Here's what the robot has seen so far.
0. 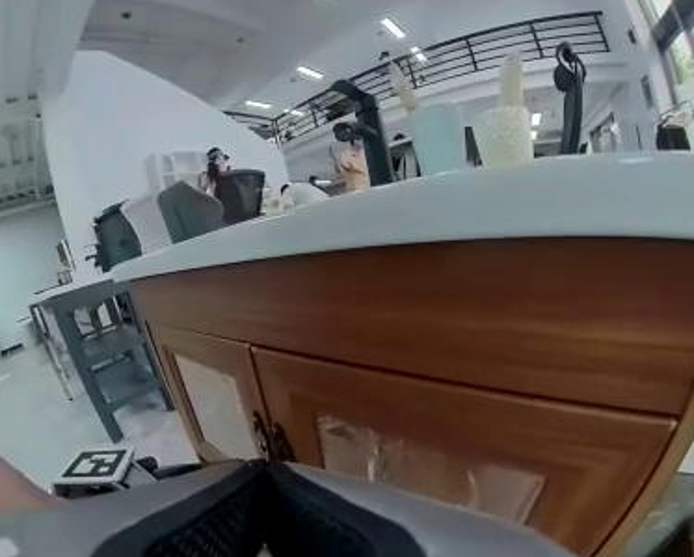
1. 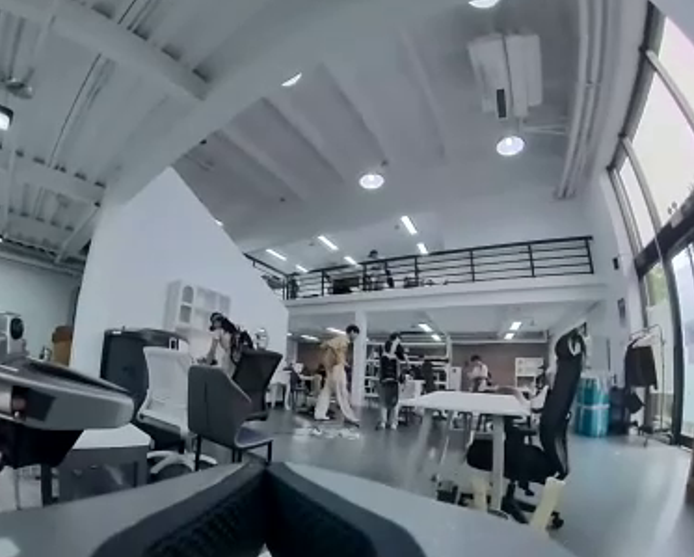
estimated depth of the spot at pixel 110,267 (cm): 200.5
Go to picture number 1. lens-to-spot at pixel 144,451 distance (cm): 81.8
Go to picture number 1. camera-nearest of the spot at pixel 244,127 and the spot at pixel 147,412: spot at pixel 147,412
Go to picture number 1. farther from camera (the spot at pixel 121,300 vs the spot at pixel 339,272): spot at pixel 339,272
